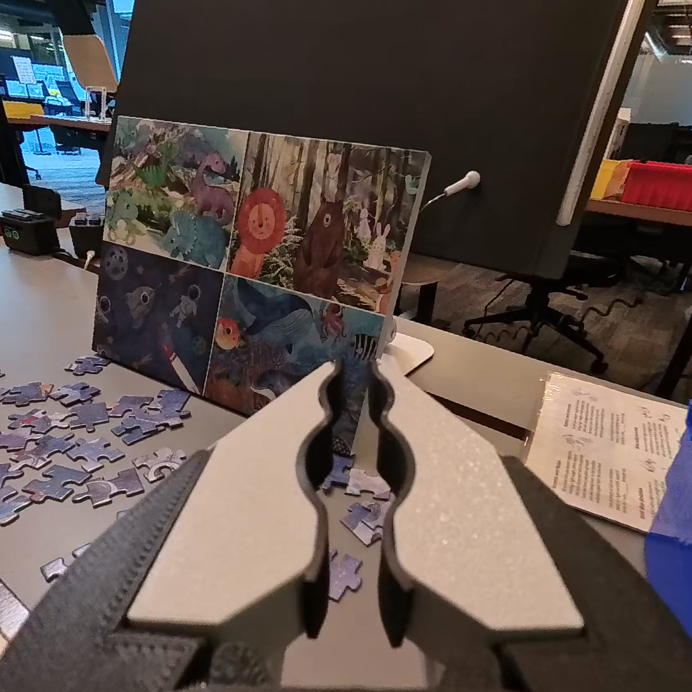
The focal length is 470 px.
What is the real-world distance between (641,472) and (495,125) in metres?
0.284

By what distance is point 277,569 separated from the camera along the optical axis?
6.7 cm

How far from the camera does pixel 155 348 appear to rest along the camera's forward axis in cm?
44.2

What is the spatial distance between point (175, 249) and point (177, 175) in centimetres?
6.1

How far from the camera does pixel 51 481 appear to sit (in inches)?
12.23

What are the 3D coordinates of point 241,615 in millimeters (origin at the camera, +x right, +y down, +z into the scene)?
(-15, 38, 61)

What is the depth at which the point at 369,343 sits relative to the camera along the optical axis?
0.343 metres

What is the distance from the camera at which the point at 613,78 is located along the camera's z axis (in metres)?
0.309

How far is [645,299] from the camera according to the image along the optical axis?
10.682 feet

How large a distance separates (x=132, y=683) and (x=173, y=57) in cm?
53.5

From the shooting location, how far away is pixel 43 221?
2.477 feet

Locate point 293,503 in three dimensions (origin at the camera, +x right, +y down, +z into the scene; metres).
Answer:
(-0.009, 0.028, 0.080)

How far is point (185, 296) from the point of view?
42.4 centimetres

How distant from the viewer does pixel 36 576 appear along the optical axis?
243mm

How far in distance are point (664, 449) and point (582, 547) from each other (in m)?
0.403

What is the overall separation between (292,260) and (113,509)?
0.712 ft

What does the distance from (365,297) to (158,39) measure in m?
0.343

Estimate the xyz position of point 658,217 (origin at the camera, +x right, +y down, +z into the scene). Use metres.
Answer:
(0.869, -0.348, 1.334)
